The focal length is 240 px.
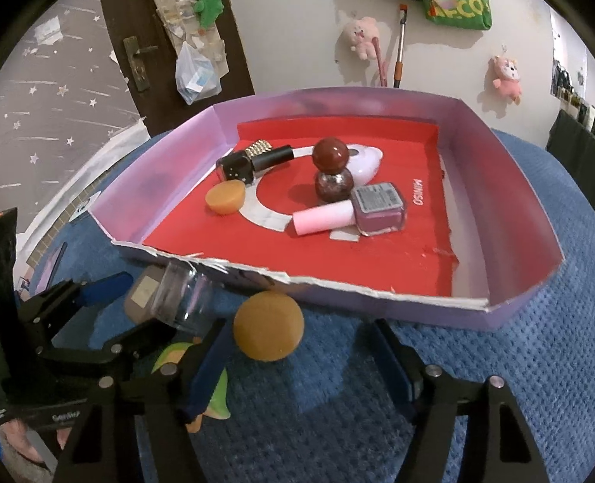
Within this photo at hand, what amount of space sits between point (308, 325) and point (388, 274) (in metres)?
0.056

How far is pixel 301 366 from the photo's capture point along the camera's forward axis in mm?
112

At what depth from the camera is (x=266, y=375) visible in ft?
0.365

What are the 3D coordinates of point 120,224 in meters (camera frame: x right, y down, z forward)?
(-0.176, -0.021, 0.188)

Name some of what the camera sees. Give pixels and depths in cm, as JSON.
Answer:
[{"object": "orange ball", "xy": [269, 326], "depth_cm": 10.9}, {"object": "orange half dome", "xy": [225, 197], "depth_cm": 19.7}]

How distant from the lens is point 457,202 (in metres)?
0.166

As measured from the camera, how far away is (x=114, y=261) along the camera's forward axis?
0.205 metres

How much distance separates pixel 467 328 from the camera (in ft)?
0.332

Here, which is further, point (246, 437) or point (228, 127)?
point (228, 127)

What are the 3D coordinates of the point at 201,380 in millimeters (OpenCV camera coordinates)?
(-33, 47, 67)

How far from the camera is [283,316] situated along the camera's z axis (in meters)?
0.111

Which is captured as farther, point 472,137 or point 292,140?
point 292,140

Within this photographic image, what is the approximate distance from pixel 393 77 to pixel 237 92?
84.5 cm

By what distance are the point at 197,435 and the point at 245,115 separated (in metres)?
0.337

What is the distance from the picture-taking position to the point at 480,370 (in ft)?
0.279

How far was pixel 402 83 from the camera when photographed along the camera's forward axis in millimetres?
941

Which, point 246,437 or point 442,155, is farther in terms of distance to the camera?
point 442,155

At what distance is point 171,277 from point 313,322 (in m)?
0.089
